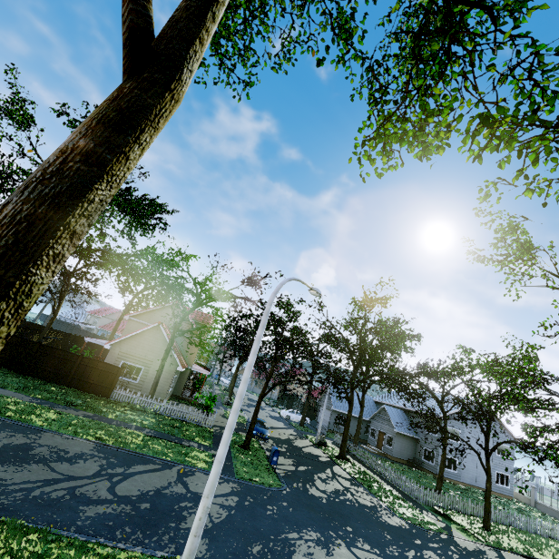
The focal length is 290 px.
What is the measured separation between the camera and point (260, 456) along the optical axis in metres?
19.6

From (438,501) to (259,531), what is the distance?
17342 mm

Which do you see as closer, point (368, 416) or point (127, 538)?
point (127, 538)

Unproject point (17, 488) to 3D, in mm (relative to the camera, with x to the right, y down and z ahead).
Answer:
(-7909, 6322, 8925)

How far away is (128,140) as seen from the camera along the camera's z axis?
4.59 meters

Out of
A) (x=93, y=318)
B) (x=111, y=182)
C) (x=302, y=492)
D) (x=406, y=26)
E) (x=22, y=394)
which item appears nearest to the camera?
(x=111, y=182)

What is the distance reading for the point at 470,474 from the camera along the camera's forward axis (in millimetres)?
32629

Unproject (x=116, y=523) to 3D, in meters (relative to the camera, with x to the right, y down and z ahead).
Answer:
(-4.84, 7.25, 8.77)

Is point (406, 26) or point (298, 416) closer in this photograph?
point (406, 26)

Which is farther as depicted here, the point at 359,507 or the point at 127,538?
the point at 359,507

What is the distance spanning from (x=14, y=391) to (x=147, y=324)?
14555mm

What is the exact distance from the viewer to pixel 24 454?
433 inches

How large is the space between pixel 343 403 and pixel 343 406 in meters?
0.52

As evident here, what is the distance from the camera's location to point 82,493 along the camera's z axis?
9.70 metres

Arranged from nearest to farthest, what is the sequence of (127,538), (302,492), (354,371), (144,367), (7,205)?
1. (7,205)
2. (127,538)
3. (302,492)
4. (144,367)
5. (354,371)

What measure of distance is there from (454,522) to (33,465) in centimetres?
2379

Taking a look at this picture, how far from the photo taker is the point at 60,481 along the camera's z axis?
393 inches

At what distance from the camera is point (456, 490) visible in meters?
28.8

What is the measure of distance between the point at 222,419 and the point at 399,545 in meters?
18.5

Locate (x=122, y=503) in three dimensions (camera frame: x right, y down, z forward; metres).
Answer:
(-5.26, 7.47, 9.84)

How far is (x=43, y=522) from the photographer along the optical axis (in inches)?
312

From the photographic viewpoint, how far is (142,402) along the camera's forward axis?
77.7 ft

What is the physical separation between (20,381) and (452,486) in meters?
38.6
